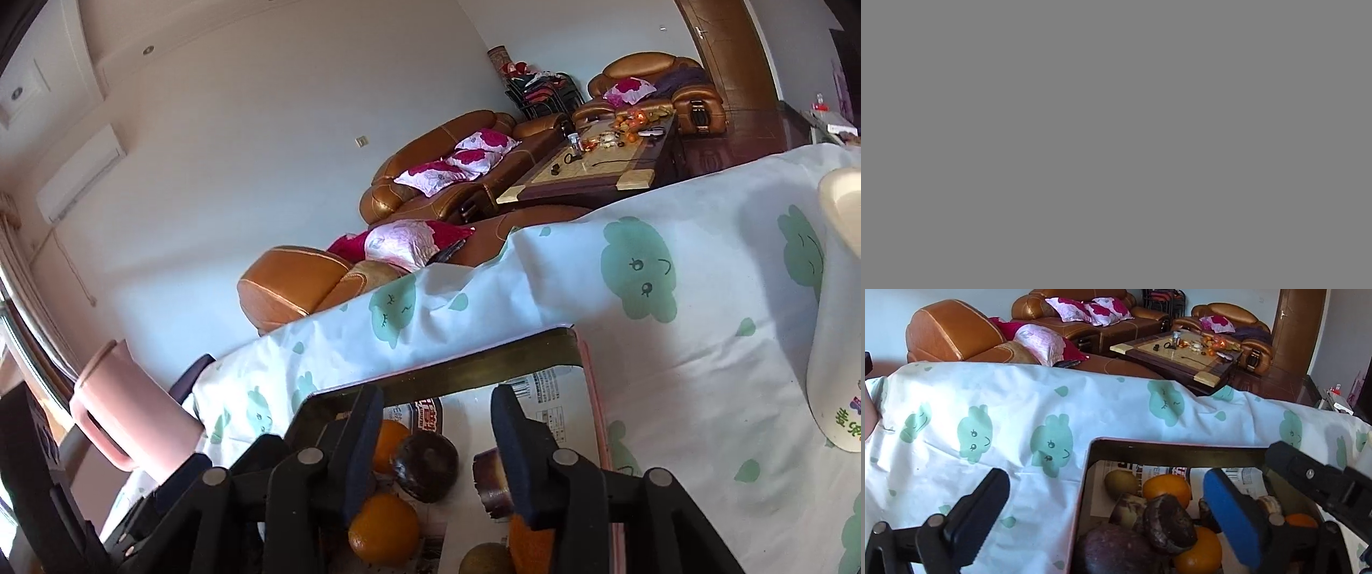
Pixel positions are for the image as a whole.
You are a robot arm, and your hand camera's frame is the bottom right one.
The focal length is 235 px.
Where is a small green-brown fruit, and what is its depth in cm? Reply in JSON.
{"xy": [1120, 481], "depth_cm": 19.4}
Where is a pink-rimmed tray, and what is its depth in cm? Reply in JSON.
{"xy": [1078, 509], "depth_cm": 13.9}
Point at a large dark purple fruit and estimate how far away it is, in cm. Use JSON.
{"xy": [1112, 558], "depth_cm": 10.6}
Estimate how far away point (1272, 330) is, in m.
3.19
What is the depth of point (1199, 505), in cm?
18.8
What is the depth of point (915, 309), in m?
1.47
